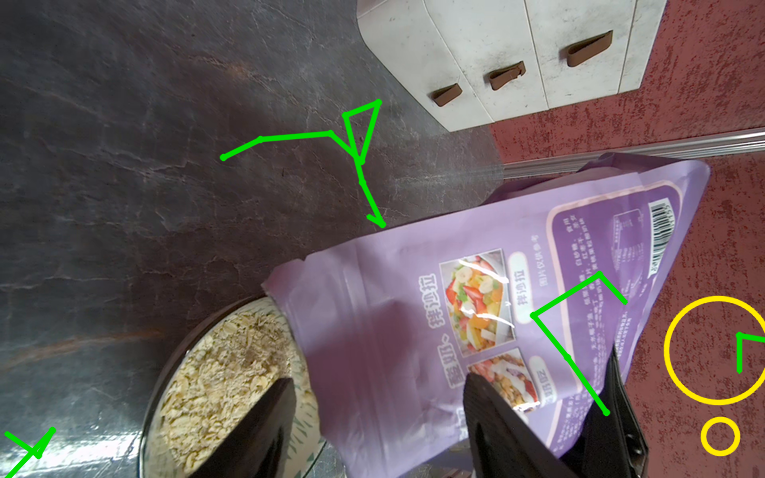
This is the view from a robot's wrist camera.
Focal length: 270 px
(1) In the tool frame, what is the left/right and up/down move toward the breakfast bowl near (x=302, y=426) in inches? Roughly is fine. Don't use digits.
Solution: left two inches / down four inches
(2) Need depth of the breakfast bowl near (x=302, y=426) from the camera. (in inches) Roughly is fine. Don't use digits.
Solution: seven inches
